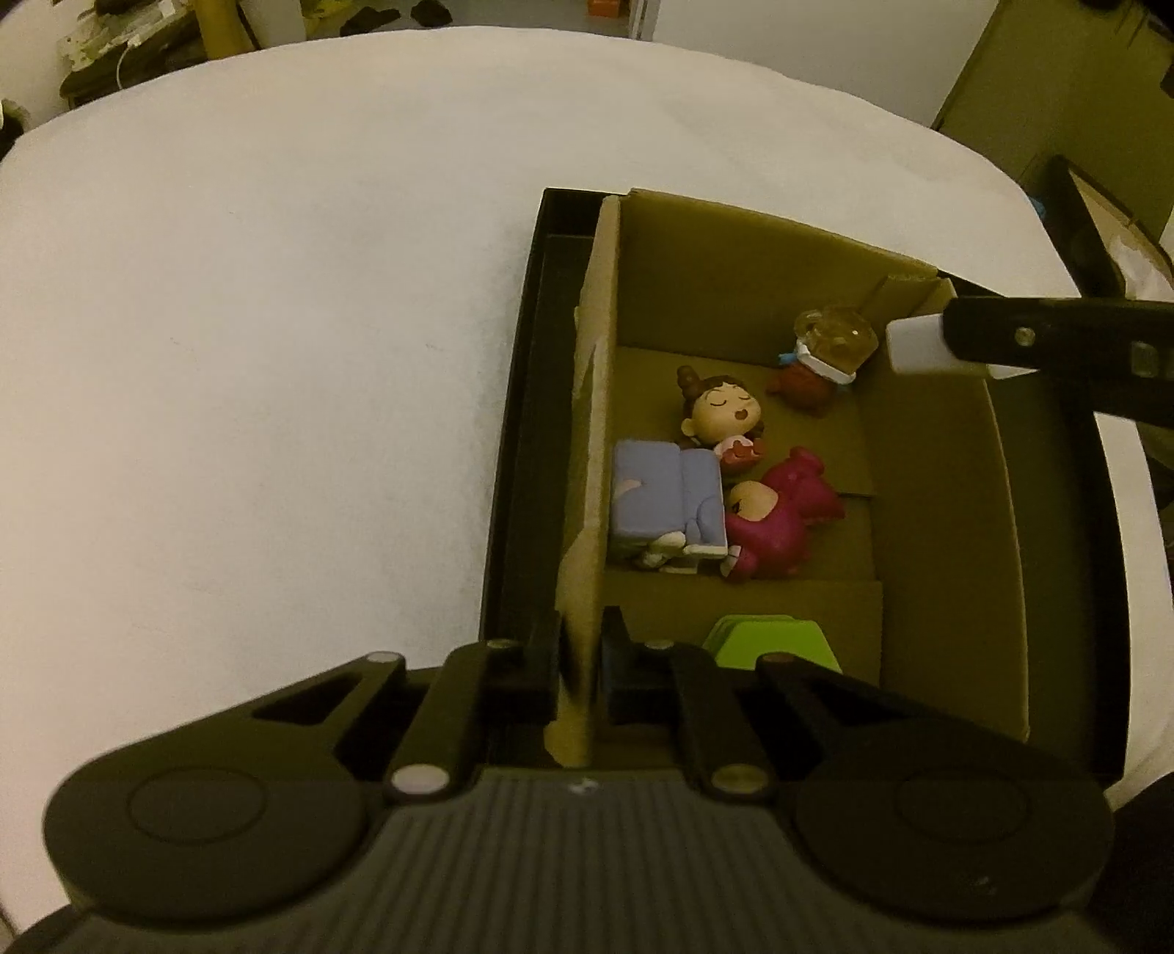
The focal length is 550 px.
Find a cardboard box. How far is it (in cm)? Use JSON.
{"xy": [910, 588], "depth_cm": 19.6}
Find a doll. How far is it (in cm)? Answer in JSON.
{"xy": [723, 415], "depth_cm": 21.2}
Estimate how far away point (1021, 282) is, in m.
0.360
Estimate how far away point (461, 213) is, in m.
0.302
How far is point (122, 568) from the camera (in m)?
0.197
